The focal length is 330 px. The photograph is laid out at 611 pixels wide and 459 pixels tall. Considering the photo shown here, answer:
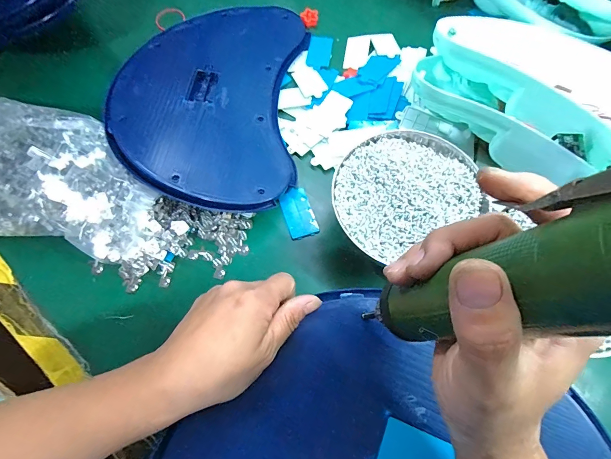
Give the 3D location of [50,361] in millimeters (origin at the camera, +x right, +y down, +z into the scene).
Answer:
(-245, 127, 317)

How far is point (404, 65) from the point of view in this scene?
0.436 metres

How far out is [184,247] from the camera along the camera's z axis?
36.4 centimetres

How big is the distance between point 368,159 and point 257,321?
0.198 metres

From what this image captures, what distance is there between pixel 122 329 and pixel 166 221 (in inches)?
4.70

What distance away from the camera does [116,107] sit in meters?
0.388

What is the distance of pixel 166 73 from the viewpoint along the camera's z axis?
1.380ft

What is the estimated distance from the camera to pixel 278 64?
0.441 meters

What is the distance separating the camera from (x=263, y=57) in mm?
445

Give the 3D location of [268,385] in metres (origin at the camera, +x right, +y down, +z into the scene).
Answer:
(-0.030, 0.126, 0.266)

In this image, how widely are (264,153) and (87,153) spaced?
19.2 cm

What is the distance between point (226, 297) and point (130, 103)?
0.288 metres

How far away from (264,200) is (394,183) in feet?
0.451

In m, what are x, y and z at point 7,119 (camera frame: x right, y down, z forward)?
(-0.337, -0.124, 0.373)

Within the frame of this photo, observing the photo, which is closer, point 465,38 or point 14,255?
point 14,255

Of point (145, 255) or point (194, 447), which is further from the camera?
point (145, 255)

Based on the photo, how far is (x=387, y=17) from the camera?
0.500m

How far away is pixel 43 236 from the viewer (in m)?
0.355

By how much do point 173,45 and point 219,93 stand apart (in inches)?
4.25

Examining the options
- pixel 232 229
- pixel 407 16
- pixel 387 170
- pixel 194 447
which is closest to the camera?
pixel 194 447

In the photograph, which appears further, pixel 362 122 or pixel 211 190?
pixel 362 122

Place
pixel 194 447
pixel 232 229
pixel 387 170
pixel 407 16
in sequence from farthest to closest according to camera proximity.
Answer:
pixel 407 16 > pixel 232 229 > pixel 387 170 > pixel 194 447

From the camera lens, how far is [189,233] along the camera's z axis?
0.367 metres
